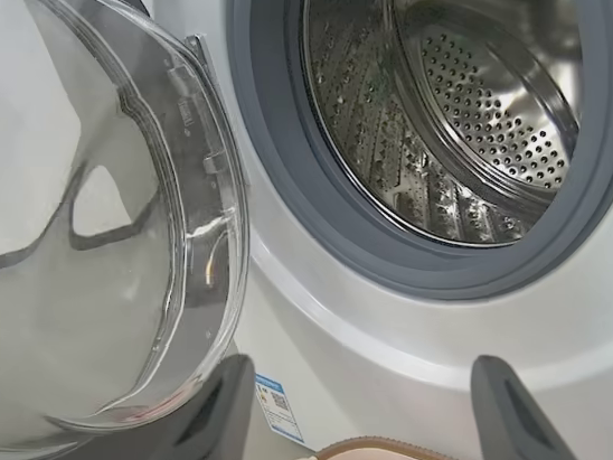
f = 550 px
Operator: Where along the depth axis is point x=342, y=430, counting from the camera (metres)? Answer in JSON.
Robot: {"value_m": 0.62}
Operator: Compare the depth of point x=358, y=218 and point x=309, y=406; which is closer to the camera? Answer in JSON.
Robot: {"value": "point x=358, y=218"}
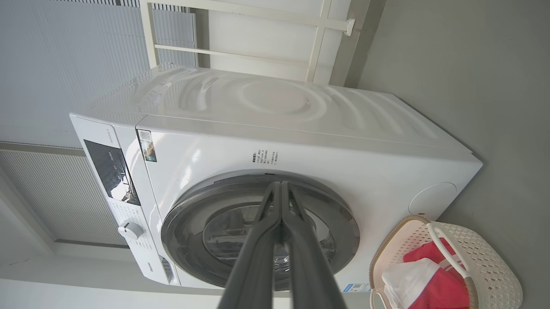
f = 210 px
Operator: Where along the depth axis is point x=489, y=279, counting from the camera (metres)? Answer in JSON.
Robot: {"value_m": 0.32}
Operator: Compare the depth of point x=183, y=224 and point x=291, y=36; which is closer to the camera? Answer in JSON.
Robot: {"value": "point x=183, y=224"}
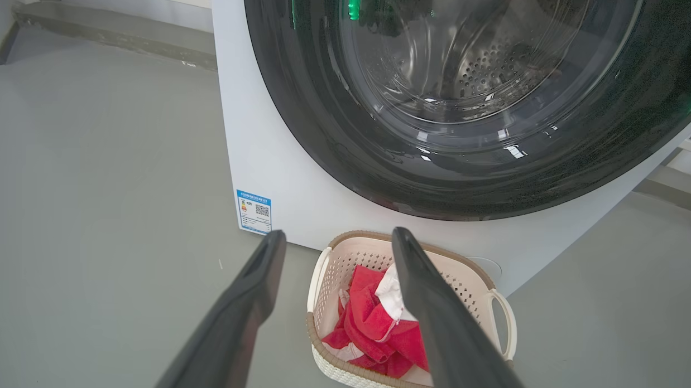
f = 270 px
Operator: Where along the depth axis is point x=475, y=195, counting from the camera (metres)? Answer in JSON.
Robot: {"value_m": 0.38}
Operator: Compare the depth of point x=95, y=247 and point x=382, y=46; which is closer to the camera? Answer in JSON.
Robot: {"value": "point x=382, y=46"}
